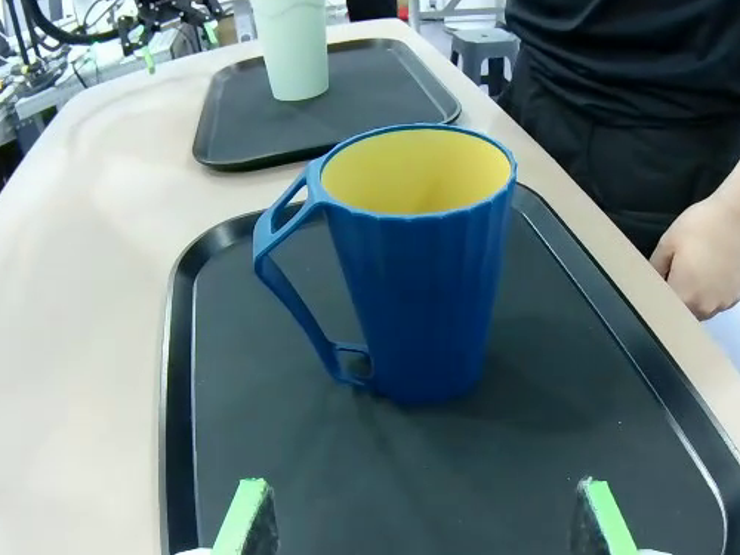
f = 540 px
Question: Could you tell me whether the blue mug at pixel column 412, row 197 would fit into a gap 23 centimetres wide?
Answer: Yep

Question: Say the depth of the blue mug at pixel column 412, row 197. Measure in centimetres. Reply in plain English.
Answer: The estimated depth of the blue mug at pixel column 412, row 197 from the camera is 24.8 centimetres.

